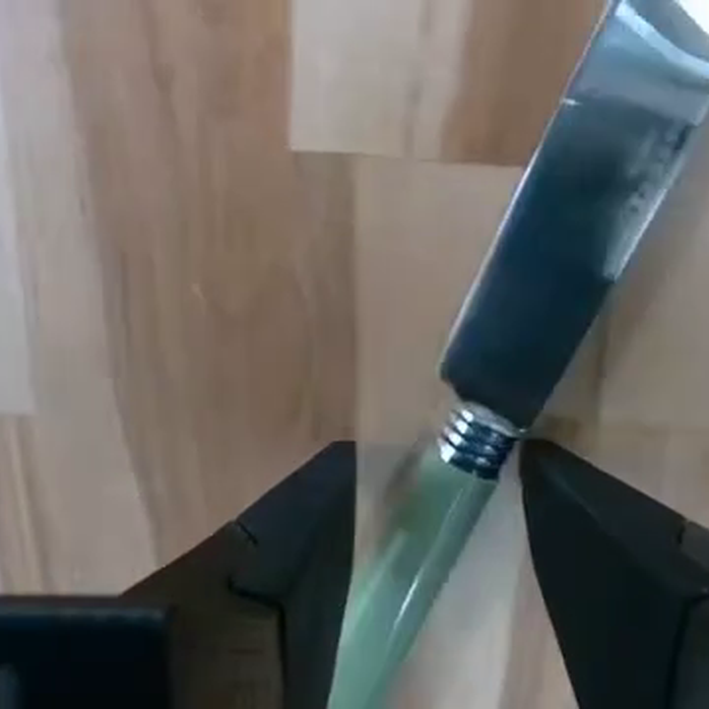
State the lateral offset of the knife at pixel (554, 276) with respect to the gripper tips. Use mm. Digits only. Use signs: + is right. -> 15
